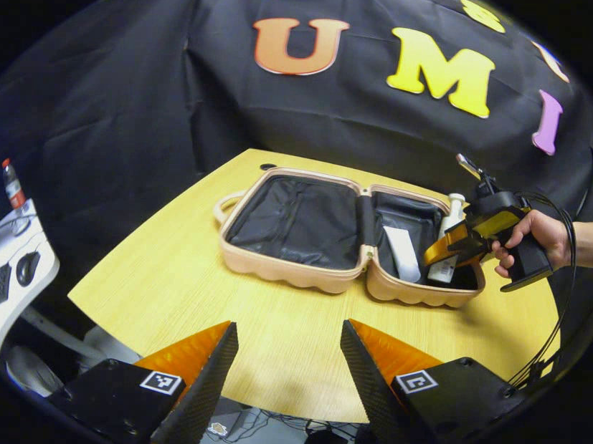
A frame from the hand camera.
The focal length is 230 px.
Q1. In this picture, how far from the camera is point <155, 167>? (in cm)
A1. ~73.6 cm

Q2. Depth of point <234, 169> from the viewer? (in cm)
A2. ~64.5 cm

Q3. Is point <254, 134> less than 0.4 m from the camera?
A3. no

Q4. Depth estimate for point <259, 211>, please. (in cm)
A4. ~40.3 cm

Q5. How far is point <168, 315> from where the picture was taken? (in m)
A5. ~0.258 m

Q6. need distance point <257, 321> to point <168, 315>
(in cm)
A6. ~12.8 cm

